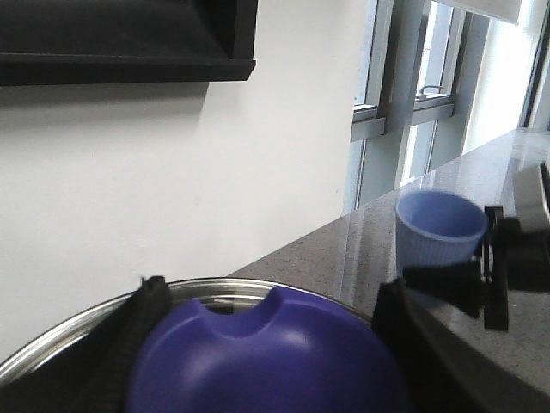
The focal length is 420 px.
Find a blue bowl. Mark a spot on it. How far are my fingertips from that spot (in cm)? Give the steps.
Where the fingertips would meet: at (273, 309), depth ≈ 11.6 cm
Blue bowl: at (296, 353), depth ≈ 9.8 cm
Forward = object depth − fingertip depth = 9.8 − 11.6 = -1.8 cm
Right of the fingertips ≈ 0.5 cm
Down from the fingertips ≈ 0.5 cm
Distance = √(forward² + right² + down²) = √((-1.8)² + 0.5² + 0.5²) = 1.9 cm
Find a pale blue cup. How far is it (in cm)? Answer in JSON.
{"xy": [440, 227], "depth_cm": 44.7}
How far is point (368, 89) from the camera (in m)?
1.588
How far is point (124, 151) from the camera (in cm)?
45.4
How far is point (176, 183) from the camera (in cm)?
52.1
